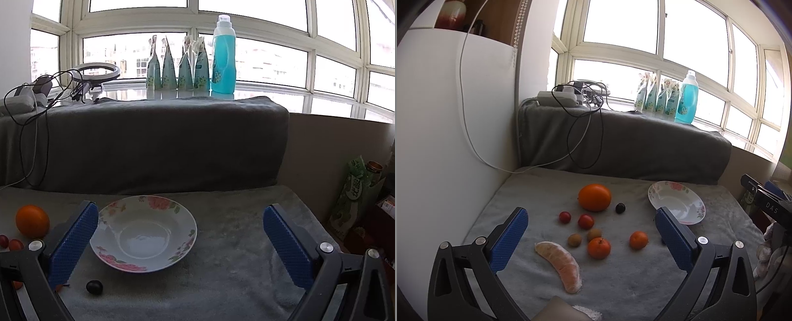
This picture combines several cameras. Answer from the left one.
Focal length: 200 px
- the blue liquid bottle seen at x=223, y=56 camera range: 25.8 in
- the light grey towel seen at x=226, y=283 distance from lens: 9.8 in
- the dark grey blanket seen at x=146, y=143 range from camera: 16.3 in
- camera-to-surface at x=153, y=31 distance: 37.2 in
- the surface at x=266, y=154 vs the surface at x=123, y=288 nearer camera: The surface at x=123, y=288
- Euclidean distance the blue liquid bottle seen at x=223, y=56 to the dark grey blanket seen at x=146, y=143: 18.4 in
